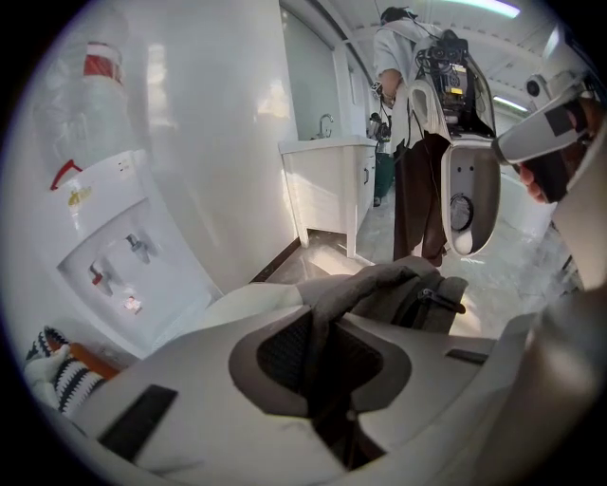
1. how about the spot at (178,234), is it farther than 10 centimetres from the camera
yes
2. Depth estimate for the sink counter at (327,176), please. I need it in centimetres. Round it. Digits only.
79
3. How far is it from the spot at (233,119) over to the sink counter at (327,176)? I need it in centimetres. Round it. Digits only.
58
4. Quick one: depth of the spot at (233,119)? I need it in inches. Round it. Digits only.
20
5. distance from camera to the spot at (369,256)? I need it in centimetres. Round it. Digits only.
98
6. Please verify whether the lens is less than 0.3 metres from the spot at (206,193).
no
